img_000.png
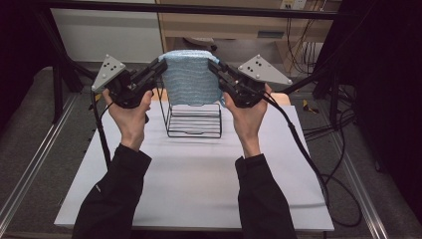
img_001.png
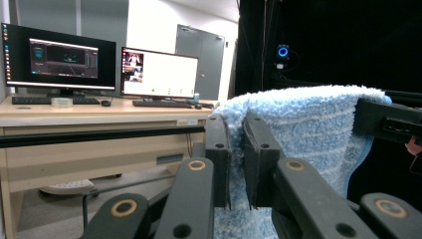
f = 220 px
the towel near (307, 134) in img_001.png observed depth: 0.148 meters
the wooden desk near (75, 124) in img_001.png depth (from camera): 1.134 meters
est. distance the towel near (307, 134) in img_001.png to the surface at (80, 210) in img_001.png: 1.739 meters
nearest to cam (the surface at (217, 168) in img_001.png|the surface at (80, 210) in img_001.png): The surface at (217, 168) in img_001.png
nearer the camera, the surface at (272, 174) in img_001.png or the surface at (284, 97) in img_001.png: The surface at (272, 174) in img_001.png
